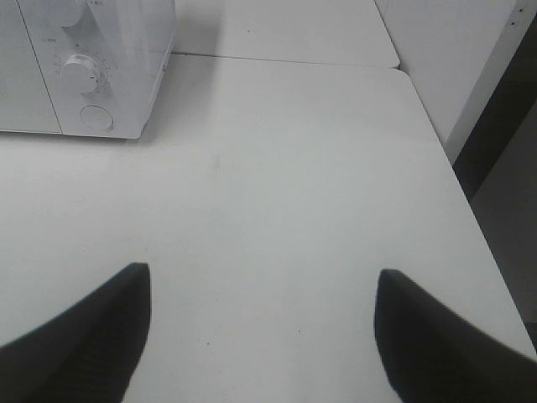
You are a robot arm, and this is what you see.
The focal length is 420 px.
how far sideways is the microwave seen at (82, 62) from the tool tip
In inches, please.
Looks like 7.2 inches left.
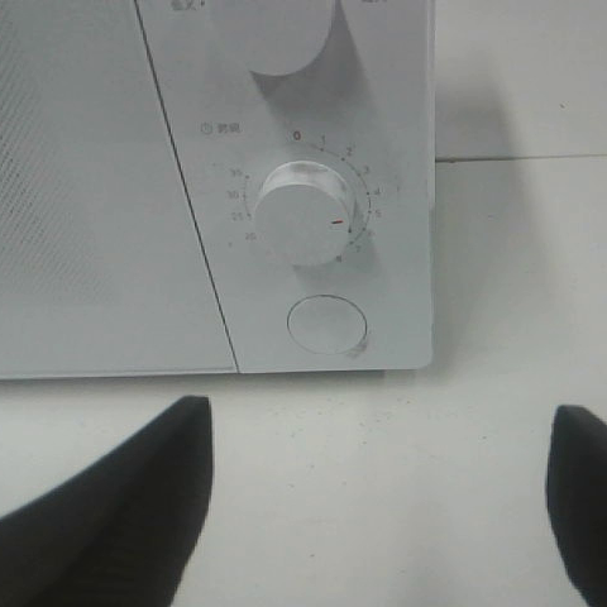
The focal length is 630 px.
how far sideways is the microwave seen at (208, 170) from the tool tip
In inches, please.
Looks like 2.5 inches left.
